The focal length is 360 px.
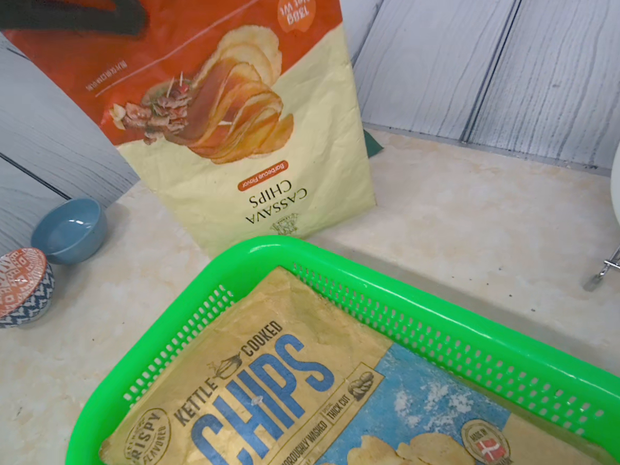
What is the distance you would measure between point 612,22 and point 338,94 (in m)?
0.299

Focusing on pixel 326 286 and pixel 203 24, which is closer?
pixel 203 24

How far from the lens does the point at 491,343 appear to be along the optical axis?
25.2 centimetres

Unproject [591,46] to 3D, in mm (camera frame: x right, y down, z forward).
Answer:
(291, -177, 430)

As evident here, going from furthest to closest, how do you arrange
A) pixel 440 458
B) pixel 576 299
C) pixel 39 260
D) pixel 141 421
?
pixel 39 260 > pixel 576 299 > pixel 141 421 > pixel 440 458

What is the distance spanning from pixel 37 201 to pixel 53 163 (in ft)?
0.204

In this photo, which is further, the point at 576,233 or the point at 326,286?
the point at 576,233

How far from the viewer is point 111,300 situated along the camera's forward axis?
0.446 m

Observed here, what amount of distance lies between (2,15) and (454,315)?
31.3cm

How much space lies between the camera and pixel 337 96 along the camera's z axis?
1.068ft

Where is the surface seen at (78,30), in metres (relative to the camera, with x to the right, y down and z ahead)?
(-0.133, -0.106, 0.205)

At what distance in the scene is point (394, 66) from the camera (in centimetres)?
56.4

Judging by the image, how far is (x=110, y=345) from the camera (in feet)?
1.312

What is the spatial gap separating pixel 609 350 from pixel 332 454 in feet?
0.878

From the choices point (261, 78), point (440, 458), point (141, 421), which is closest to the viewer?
point (440, 458)

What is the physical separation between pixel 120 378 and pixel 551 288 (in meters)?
0.411

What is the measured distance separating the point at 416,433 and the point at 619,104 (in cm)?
42.6

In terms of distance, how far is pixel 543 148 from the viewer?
515 mm

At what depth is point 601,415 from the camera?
223mm

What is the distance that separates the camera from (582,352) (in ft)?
1.069

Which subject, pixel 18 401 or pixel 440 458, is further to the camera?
pixel 18 401

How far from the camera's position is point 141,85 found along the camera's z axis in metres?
0.252

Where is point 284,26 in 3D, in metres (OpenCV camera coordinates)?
(-0.020, -0.132, 0.268)
